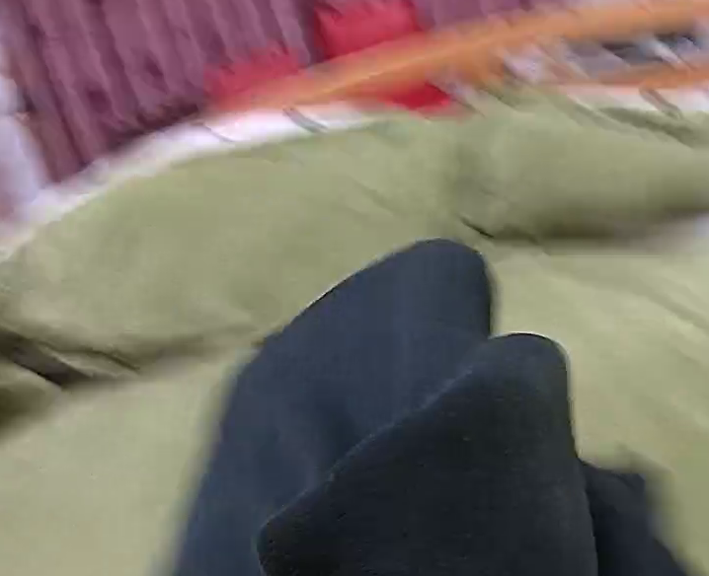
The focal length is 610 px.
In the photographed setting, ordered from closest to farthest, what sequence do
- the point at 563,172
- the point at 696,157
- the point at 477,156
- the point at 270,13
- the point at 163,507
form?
1. the point at 163,507
2. the point at 696,157
3. the point at 563,172
4. the point at 477,156
5. the point at 270,13

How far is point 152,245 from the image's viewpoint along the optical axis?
0.798m

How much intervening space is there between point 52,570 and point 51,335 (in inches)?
16.82

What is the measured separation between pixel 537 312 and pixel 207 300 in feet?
1.359

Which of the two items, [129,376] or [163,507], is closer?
[163,507]

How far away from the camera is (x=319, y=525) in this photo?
8.4 centimetres

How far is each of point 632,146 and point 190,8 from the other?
7.061ft

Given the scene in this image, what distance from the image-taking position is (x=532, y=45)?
104.7cm

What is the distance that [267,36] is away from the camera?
230.0cm

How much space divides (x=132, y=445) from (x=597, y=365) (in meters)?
0.444

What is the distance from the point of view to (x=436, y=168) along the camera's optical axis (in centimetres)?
73.8

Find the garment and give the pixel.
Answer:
[445,537]

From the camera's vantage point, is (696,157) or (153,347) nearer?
(696,157)

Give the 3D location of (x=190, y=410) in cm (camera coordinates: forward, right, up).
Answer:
(59.2, -16.8, -11.8)

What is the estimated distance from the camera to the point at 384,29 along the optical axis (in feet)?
6.943

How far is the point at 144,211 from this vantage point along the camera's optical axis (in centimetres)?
82.6

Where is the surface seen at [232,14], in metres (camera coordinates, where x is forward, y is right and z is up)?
(2.259, -0.510, 1.121)

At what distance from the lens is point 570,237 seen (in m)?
0.665
